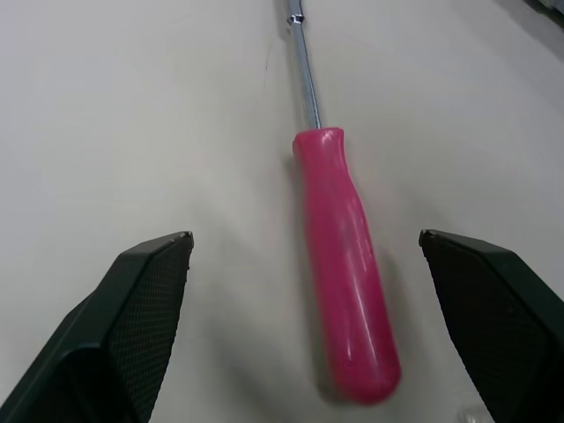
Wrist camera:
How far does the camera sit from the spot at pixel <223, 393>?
10.6 centimeters.
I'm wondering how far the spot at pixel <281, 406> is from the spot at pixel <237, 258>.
4.8 centimeters.
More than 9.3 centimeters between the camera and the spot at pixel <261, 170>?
Yes.
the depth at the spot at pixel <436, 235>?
9.3 centimeters.
